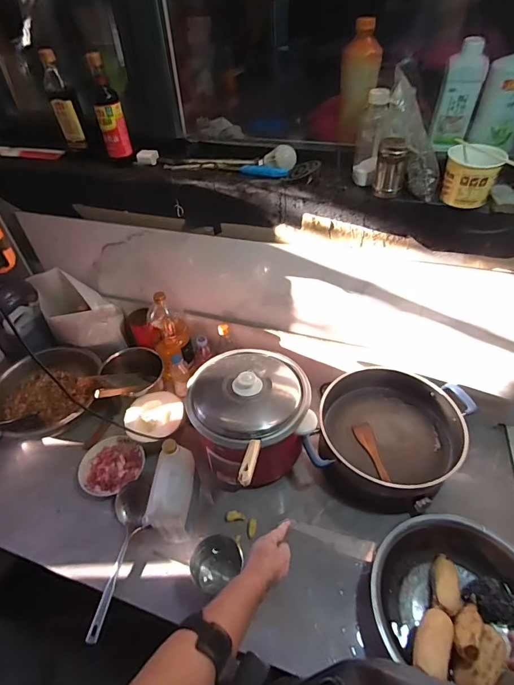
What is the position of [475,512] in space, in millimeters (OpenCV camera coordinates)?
(559, 435, 975)

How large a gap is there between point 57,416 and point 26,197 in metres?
0.68

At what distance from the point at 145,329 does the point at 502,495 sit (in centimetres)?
111.3

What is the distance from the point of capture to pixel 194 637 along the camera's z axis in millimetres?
410

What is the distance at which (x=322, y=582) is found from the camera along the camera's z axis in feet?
2.93

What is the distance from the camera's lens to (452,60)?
2.646 feet

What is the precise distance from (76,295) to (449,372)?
3.730 feet

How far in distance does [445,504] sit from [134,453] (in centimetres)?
84.9

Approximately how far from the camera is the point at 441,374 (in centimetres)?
104.6

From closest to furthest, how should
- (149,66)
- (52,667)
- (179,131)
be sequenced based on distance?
(149,66)
(179,131)
(52,667)

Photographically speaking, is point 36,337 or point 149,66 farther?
point 36,337

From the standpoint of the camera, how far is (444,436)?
1015mm

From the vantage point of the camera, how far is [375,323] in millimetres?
1028

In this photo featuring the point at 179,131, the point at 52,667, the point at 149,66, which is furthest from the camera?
the point at 52,667

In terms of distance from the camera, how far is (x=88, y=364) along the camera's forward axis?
50.86 inches

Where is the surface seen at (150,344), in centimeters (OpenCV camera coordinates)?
(-34.5, 0.6, 123.7)

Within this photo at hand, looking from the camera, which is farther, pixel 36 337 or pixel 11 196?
pixel 36 337

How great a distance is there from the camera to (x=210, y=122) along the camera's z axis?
984 mm

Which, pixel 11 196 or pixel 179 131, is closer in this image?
pixel 179 131

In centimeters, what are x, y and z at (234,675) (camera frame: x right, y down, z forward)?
(-2.4, 35.4, 40.6)

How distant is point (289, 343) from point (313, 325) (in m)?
0.10

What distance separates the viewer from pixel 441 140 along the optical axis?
0.90 m

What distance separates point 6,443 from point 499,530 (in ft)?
4.59
